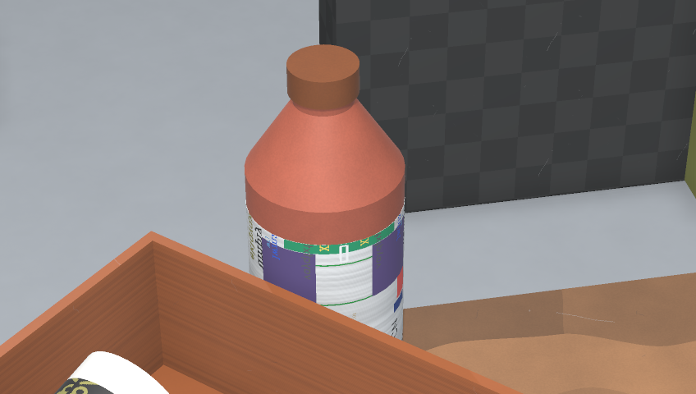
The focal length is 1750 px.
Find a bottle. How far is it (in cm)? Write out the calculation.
Position in the image: (329, 195)
Edge pixels: (323, 305), (326, 44)
Size in pixels = √((326 - 323)² + (305 - 44)²) = 261 px
True size ≈ 11.1 cm
Depth = focal length · true size / size in pixels = 1750 · 11.1 / 261 = 74.4 cm
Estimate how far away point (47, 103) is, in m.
2.52
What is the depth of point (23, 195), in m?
2.33
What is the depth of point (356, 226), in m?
0.73
